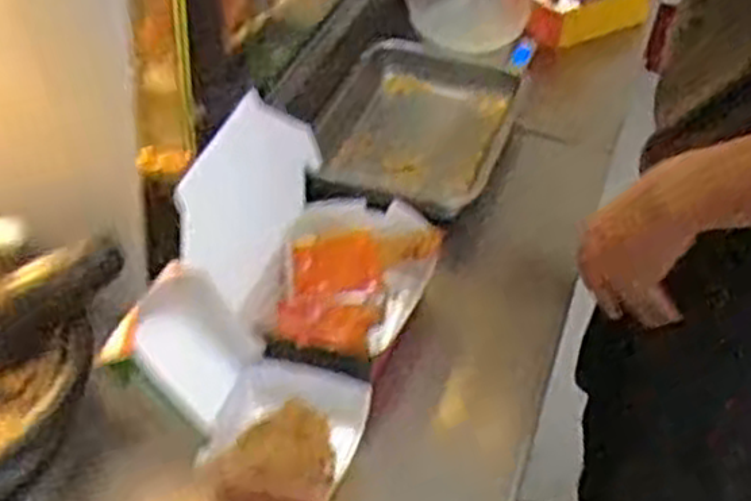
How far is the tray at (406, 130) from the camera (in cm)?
116.3
